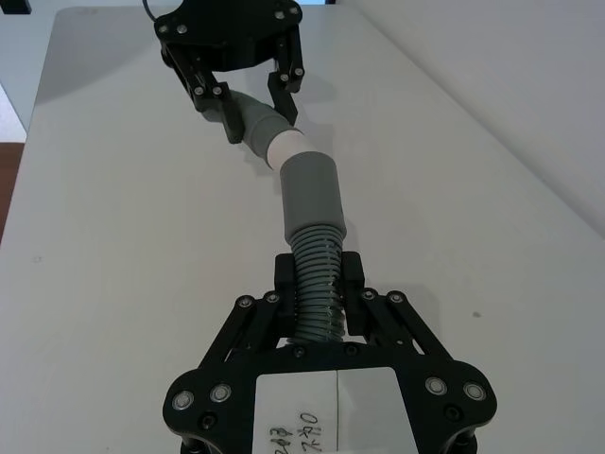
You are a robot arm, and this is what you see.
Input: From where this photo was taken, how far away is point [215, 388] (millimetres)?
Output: ~108 mm
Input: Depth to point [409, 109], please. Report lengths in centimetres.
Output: ~43.4 cm
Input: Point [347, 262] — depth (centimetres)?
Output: ~16.1 cm
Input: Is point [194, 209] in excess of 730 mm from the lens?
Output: No
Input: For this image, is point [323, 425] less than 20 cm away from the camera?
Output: Yes
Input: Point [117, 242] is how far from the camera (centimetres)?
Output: ~28.5 cm
